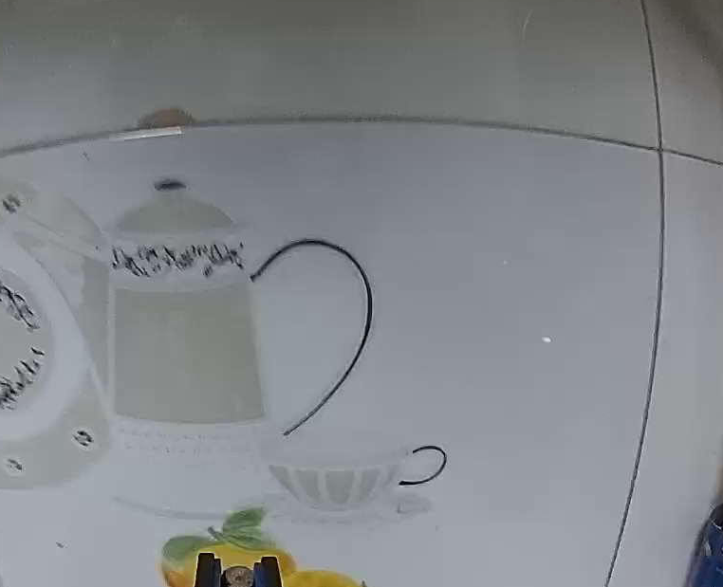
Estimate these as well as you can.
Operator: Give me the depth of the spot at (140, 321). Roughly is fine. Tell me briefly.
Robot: Roughly 234 mm.
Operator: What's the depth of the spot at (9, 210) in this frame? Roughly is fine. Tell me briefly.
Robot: The depth is 223 mm.
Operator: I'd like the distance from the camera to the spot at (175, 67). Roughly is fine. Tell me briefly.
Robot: 224 mm.
